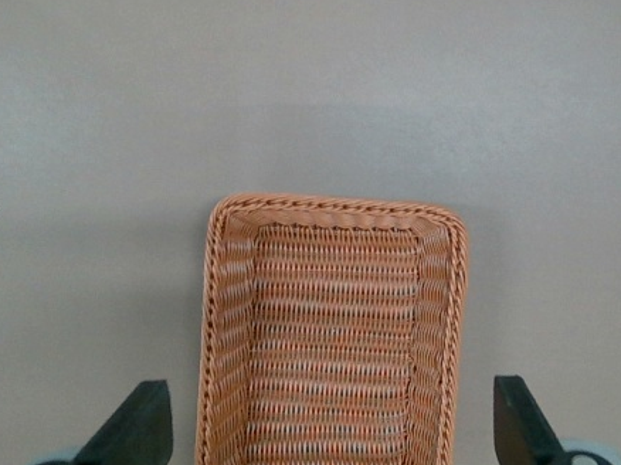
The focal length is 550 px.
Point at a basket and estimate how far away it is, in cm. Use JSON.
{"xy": [336, 204], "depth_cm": 52.4}
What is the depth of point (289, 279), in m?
0.570
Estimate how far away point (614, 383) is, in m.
0.584
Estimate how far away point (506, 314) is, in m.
0.580
